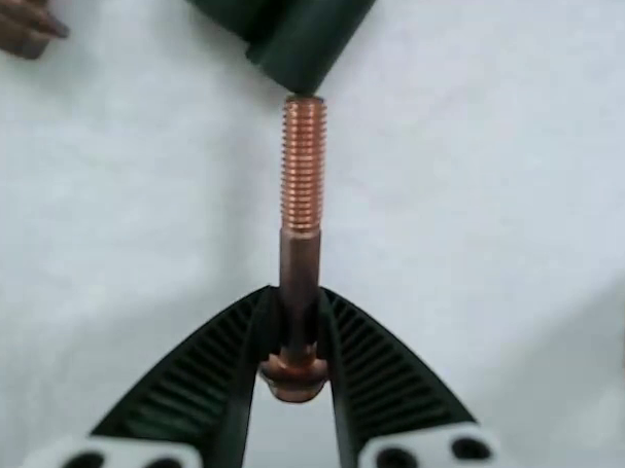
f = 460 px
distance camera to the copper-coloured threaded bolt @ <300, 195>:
111 mm
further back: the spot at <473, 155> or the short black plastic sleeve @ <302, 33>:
the spot at <473, 155>
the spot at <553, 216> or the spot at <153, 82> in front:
the spot at <153, 82>
